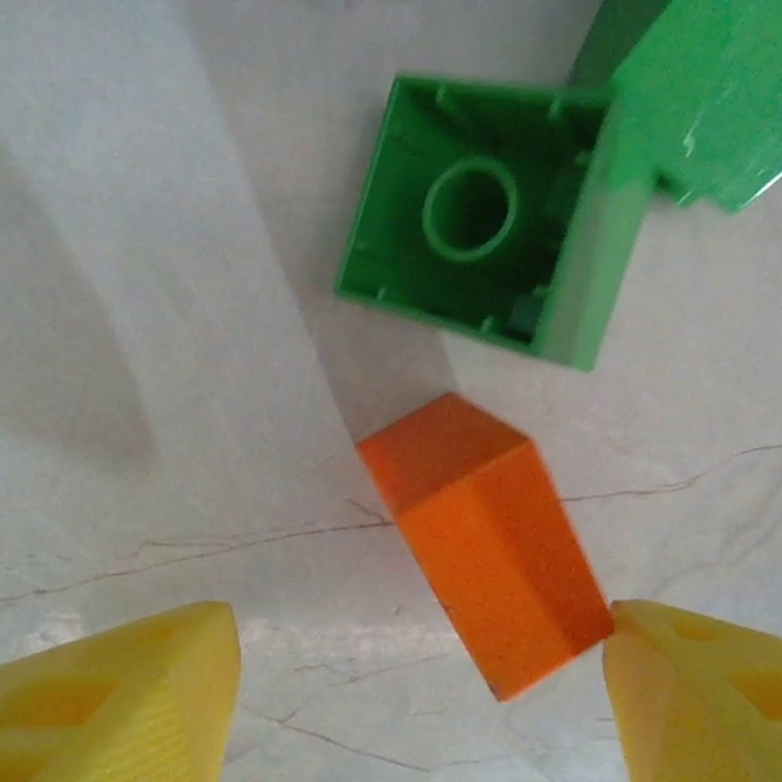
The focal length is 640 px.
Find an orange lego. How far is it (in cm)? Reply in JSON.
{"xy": [483, 546], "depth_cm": 7.8}
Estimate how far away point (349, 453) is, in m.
0.105
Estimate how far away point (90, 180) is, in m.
0.088
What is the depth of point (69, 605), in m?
0.098
